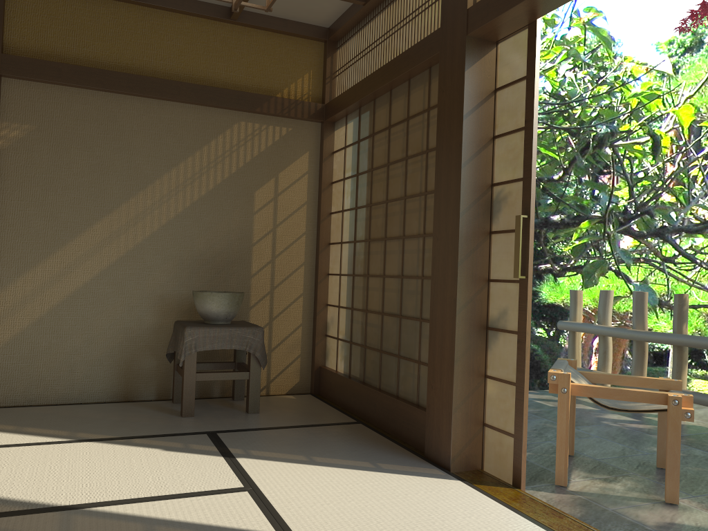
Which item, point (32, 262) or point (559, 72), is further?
point (559, 72)

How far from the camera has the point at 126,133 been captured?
4474 millimetres

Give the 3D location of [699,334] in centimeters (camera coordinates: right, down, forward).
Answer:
(437, 88, 775)

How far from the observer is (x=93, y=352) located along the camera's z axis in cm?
439

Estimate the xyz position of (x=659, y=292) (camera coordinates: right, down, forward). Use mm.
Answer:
(4022, 350, 8061)

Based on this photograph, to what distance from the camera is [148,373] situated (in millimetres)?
4535

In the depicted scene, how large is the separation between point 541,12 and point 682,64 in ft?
20.8

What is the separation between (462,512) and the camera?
255 cm

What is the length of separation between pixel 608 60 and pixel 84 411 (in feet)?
26.0

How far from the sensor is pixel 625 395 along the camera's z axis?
10.5 ft

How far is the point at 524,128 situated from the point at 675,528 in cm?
196

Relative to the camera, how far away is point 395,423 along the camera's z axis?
3.75 metres

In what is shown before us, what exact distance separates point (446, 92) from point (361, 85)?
1207mm

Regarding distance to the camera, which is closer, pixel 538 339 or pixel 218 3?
pixel 218 3

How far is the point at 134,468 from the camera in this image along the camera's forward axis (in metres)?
2.95

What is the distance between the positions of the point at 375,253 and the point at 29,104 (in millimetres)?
2596

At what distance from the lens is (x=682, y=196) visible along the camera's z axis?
7.94 metres

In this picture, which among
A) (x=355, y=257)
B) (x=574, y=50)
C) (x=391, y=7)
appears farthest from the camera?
(x=574, y=50)

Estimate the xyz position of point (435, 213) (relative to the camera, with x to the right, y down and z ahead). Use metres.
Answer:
(0.45, -0.28, 3.34)

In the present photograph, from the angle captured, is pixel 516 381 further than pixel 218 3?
No

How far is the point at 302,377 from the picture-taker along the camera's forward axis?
5.02 metres

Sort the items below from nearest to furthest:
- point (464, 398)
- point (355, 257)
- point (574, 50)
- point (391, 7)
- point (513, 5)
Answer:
point (513, 5)
point (464, 398)
point (391, 7)
point (355, 257)
point (574, 50)

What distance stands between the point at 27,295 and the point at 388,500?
117 inches
